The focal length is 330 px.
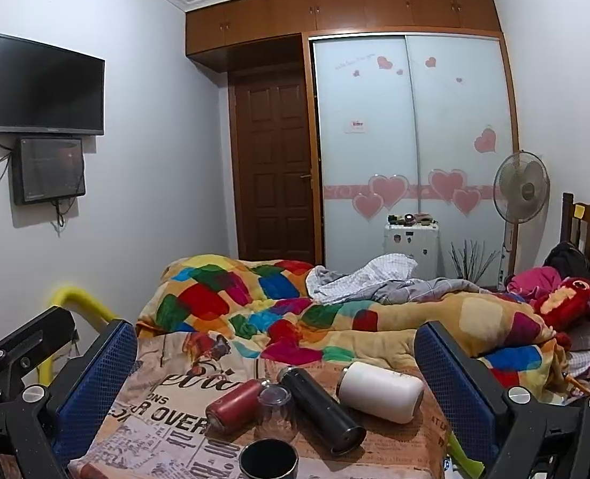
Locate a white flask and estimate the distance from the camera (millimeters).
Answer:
(382, 390), 485 millimeters

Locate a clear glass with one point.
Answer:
[277, 408]

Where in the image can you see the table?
[154, 461]

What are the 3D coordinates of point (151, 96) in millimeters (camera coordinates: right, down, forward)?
(-990, -1002, 2004)

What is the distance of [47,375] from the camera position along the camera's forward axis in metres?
1.08

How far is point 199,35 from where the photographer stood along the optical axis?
2.32m

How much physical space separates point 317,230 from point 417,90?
4.209ft

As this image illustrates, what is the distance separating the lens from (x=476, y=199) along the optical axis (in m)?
2.13

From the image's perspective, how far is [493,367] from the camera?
67.2 centimetres

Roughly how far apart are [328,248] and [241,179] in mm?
1224

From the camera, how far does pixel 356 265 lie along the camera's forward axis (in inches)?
96.69

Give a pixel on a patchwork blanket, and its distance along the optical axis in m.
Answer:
(283, 306), 1.176 m

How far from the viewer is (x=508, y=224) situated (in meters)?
1.83

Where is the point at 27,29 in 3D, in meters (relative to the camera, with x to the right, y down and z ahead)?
(-1.239, -0.990, 0.919)

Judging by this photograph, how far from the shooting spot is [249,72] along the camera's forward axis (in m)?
2.95

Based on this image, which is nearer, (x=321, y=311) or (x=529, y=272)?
(x=321, y=311)

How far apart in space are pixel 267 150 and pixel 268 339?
2366 mm

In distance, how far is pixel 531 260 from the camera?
6.061ft

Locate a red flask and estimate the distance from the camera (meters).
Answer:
(233,405), 0.495 meters

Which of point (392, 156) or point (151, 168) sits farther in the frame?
point (392, 156)

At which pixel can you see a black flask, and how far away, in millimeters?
(320, 409), 473 millimeters

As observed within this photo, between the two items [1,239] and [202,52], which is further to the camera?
[202,52]

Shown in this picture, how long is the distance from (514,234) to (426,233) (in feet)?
2.58
